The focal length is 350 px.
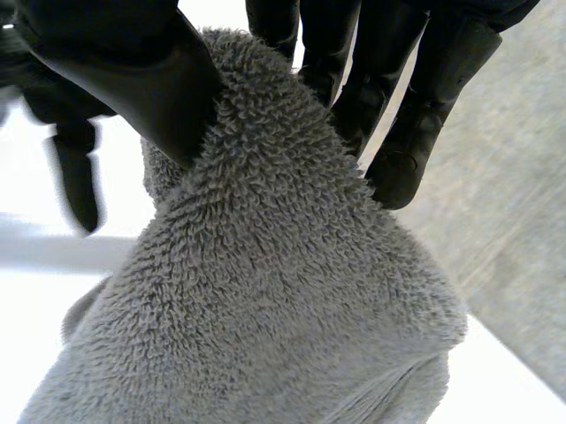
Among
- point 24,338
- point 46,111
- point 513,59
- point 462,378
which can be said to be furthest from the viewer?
point 513,59

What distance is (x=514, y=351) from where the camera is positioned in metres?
0.569

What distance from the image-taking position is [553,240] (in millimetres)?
536

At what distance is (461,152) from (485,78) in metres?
0.136

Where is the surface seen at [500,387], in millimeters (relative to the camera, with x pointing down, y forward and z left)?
(251, 484, -311)

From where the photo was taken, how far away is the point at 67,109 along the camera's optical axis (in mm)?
192

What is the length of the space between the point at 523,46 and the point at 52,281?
30.85 inches

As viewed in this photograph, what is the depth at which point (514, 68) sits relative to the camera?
1.921 ft

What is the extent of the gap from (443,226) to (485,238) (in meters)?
0.078

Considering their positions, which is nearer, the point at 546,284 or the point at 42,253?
the point at 42,253

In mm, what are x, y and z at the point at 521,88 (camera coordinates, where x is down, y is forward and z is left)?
(-201, 576, -403)

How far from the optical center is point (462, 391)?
17.54 inches

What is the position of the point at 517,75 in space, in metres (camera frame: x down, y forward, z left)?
(-0.225, 0.580, -0.400)

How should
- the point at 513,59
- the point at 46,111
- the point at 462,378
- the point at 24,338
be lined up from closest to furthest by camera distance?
the point at 46,111 < the point at 24,338 < the point at 462,378 < the point at 513,59

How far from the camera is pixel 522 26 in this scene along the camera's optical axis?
57.9 centimetres

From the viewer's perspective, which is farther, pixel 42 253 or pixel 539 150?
pixel 539 150

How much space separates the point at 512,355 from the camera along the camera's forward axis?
566mm

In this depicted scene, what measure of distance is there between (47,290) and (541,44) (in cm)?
79.6

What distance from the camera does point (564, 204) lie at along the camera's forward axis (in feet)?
1.726

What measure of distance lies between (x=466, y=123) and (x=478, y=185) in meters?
0.120

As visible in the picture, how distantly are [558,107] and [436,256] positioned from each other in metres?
0.315

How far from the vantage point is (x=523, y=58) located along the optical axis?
22.67 inches

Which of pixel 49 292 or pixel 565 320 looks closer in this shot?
pixel 49 292
